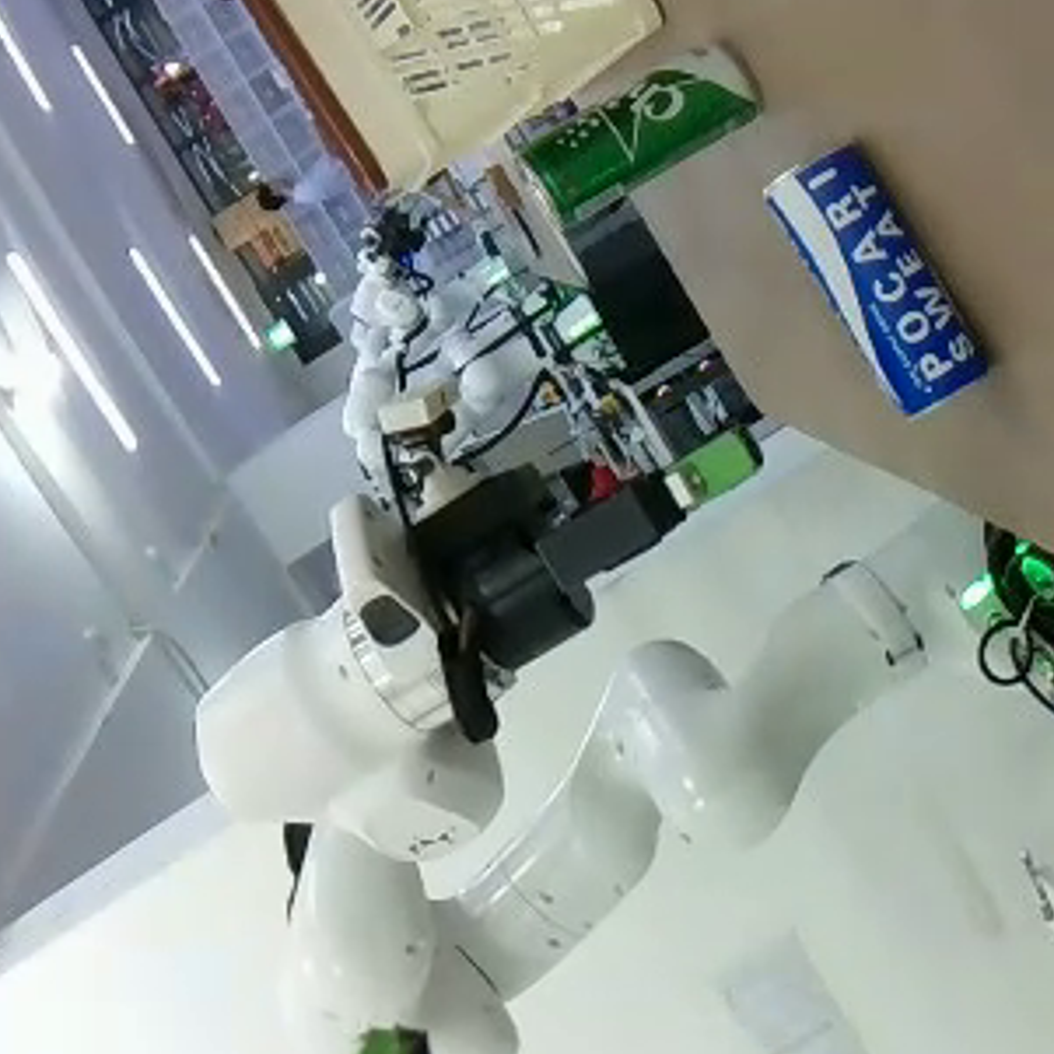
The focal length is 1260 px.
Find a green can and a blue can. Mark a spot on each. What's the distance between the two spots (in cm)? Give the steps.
Green can: at (698, 99), depth ≈ 65.3 cm
Blue can: at (831, 204), depth ≈ 57.6 cm
Gap in the image plane ≈ 10.9 cm
Depth gap = 65.3 − 57.6 = 7.7 cm
Total distance = √(gap in the image plane² + depth gap²) = √(10.9² + 7.7²) = 13.3 cm
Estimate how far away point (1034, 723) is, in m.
2.23
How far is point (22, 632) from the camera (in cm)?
309.9
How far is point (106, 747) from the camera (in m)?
3.19
